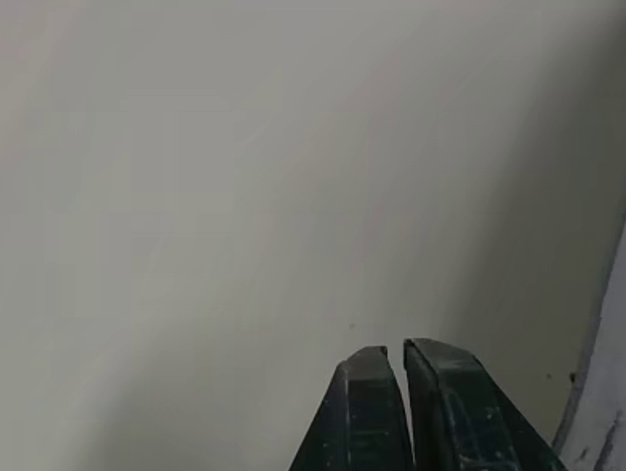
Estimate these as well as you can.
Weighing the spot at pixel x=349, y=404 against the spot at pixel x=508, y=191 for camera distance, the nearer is the spot at pixel x=349, y=404.
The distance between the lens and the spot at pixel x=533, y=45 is 15.5 cm.
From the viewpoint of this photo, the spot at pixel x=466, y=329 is 14.4 cm away.
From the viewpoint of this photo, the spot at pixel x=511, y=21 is 16.1 cm away.
